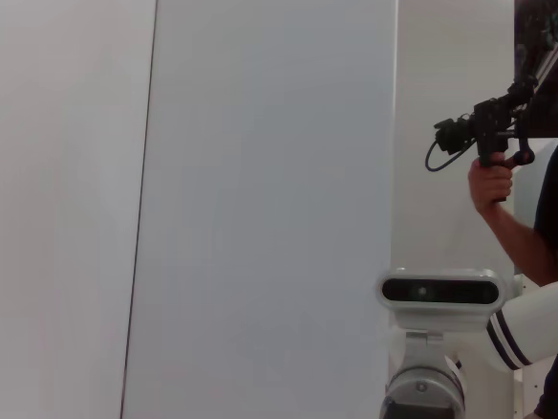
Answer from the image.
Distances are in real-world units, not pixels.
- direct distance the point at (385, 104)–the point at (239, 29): 10.4 in
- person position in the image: (551, 231)
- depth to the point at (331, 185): 34.0 in
